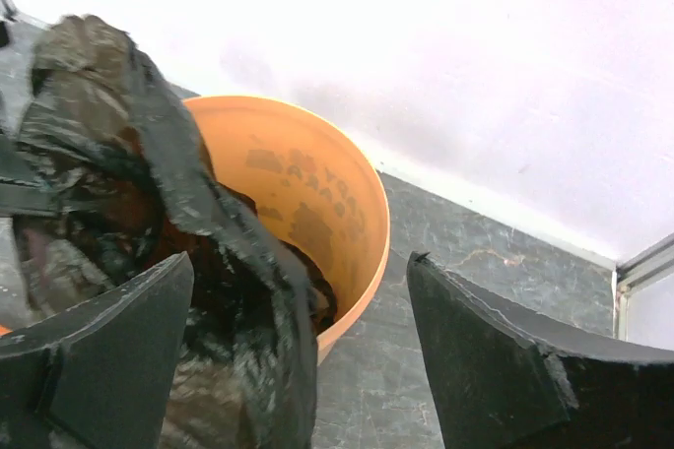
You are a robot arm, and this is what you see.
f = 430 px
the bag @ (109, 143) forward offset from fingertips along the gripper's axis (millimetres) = 148
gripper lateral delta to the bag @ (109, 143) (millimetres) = left: 136
